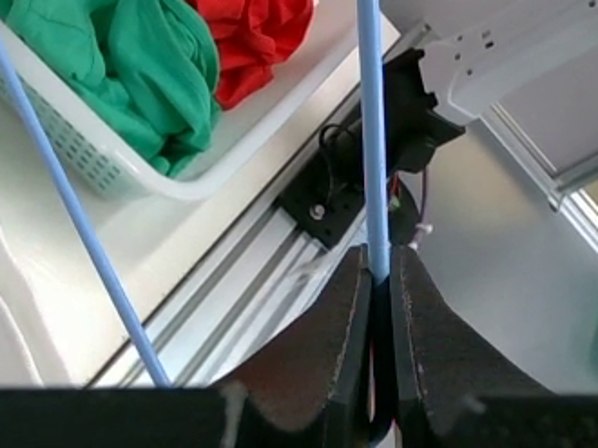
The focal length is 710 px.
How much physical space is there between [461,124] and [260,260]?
207mm

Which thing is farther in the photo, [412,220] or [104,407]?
[412,220]

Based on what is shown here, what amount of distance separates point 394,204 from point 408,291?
0.599 metres

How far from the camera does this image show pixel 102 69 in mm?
469

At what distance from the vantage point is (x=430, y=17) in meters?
0.904

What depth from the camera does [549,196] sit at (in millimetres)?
919

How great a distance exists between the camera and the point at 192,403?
0.036m

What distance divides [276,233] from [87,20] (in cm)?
24.0

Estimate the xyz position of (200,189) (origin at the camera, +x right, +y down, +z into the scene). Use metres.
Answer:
(-0.062, -0.023, 0.469)

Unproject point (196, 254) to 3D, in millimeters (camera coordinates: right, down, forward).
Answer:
(-79, 23, 578)

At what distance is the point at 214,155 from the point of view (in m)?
0.523

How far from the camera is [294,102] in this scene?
1.812 feet

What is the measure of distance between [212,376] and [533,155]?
57.6 centimetres

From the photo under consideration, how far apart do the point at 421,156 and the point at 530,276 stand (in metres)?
0.296

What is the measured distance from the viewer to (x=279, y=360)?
88mm

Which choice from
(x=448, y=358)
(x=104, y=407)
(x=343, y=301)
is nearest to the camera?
(x=104, y=407)

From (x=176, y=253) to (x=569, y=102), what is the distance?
56.0 centimetres

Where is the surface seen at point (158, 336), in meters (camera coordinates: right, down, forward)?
(-0.098, 0.079, 0.531)

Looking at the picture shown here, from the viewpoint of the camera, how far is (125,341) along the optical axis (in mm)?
520

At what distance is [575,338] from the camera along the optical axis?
83.2 cm

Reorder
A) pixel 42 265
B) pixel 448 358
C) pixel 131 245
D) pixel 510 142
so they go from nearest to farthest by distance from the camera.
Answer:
pixel 448 358
pixel 42 265
pixel 131 245
pixel 510 142

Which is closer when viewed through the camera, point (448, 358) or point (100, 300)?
point (448, 358)

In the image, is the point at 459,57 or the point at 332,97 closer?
the point at 459,57
